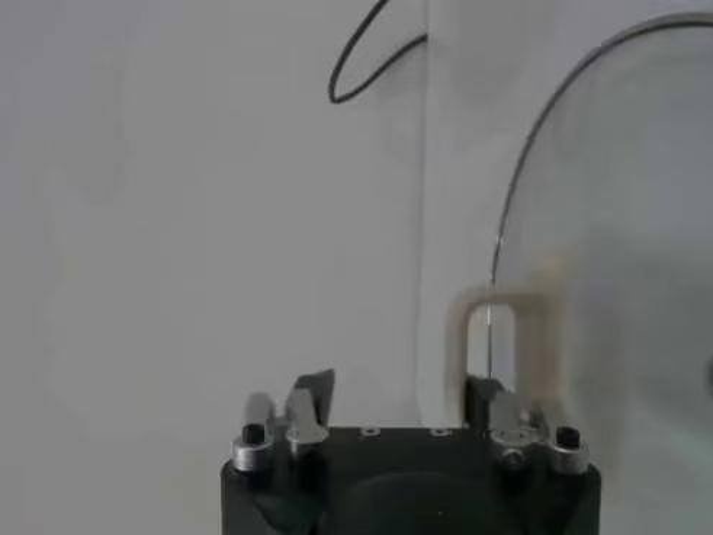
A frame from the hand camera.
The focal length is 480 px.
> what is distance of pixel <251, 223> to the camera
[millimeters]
578mm
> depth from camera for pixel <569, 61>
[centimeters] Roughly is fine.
25cm
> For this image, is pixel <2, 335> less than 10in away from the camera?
No
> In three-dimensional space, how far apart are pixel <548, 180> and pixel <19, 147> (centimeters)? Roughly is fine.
57cm
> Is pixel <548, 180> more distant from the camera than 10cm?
Yes
